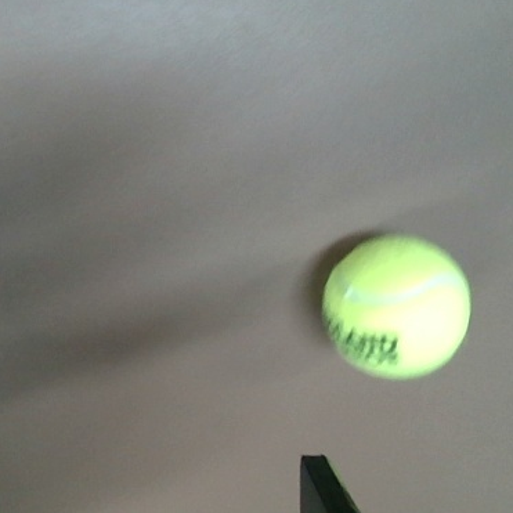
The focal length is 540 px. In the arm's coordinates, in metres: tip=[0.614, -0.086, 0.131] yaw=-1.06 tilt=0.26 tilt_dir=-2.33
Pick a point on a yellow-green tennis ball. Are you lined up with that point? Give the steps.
Yellow-green tennis ball: pixel (398, 295)
Where the gripper would land: (136, 298)
Offset right in the picture ≈ 0.117 m
Offset up in the picture ≈ 0.018 m
Picture right, in the arm's axes = (cos(yaw), sin(yaw)) = (cos(-1.06), sin(-1.06)) = (0.489, -0.872)
Picture up, in the arm's axes = (-sin(yaw), cos(yaw)) = (0.872, 0.489)
Move = offset right × picture right + offset up × picture up = 0.117 × (0.489, -0.872) + 0.018 × (0.872, 0.489) = (0.073, -0.093) m
Target = tip + move = (0.614, -0.086) + (0.073, -0.093) = (0.687, -0.179) m
Length of the move = √(0.073² + (-0.093)²) = 0.118 m
Lined up (within 0.02 m)? 0.118 ≥ 0.02, so no
